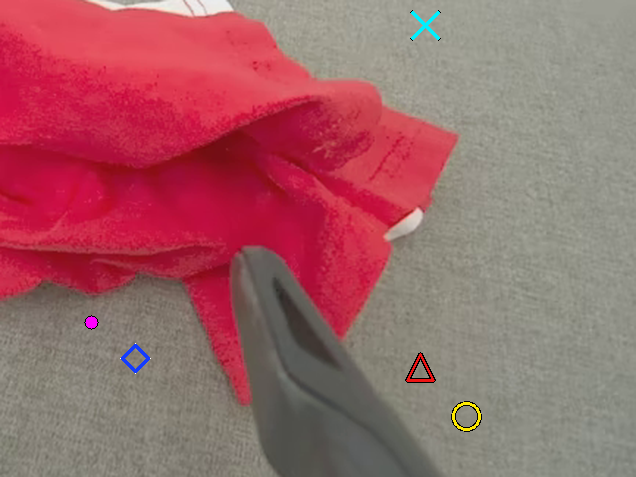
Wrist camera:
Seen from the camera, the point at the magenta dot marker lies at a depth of 0.21 m.
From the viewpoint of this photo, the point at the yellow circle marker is 0.23 m away.
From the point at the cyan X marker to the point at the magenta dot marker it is 0.22 m.
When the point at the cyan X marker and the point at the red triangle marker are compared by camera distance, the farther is the point at the cyan X marker.
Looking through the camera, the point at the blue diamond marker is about 0.21 m away.
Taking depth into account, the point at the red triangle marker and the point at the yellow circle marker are 0.02 m apart.
